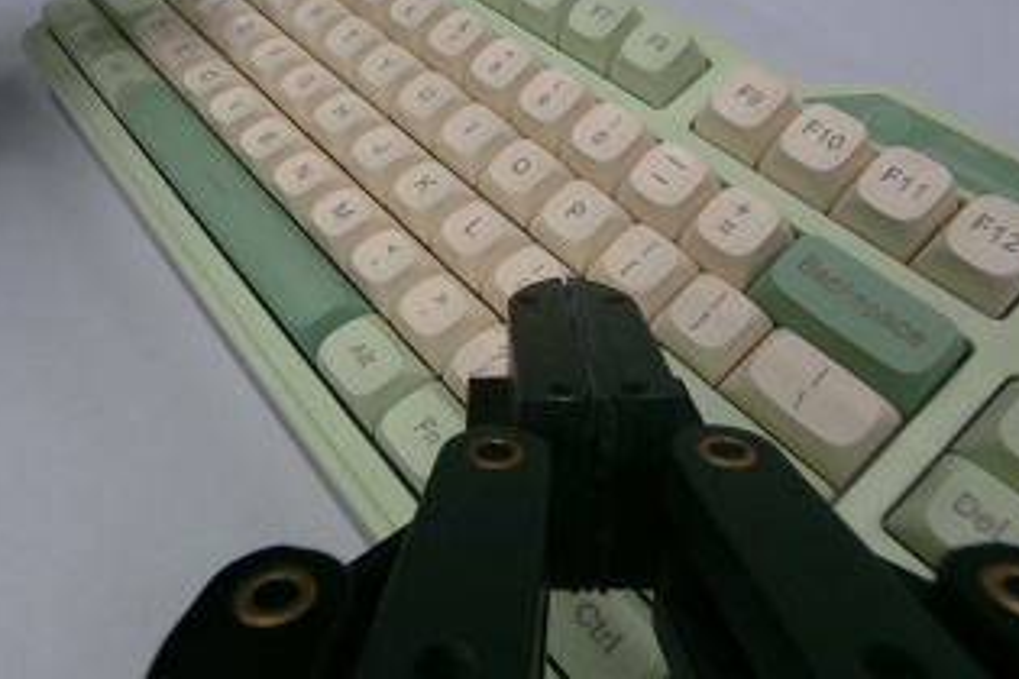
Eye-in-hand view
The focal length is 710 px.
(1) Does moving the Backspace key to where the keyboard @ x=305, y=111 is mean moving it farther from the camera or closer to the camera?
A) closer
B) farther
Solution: B)
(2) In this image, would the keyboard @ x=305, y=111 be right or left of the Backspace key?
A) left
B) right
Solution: A)
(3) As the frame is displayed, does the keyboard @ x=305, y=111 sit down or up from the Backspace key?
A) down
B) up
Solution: B)
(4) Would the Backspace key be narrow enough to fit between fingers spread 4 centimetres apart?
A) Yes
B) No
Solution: A)
